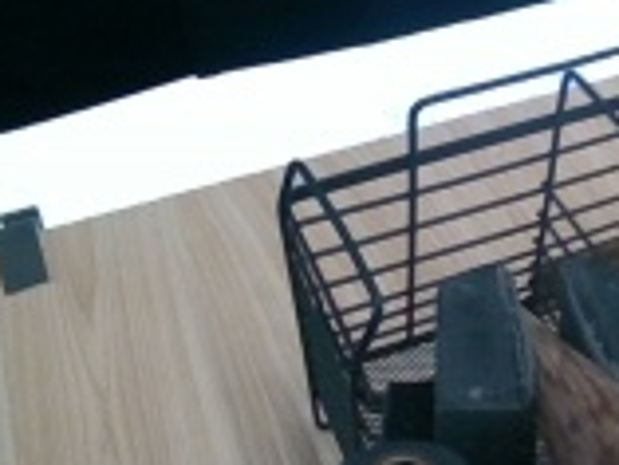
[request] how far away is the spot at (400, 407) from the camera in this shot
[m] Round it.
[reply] 0.09 m
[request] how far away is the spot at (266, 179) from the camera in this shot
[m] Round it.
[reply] 0.48 m
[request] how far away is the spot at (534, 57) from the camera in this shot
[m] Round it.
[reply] 1.45 m
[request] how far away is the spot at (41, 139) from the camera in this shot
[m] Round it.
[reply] 1.29 m
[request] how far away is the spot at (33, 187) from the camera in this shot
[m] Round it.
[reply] 1.34 m
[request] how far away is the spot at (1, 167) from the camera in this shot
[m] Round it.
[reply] 1.31 m
